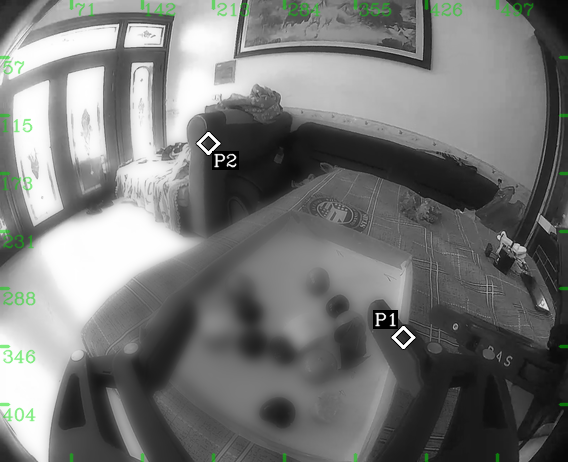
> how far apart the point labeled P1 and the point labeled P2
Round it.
My estimate is 135 cm.
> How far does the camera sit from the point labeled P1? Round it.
The point labeled P1 sits about 7 cm away.
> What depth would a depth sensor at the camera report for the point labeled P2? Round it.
117 cm from the camera.
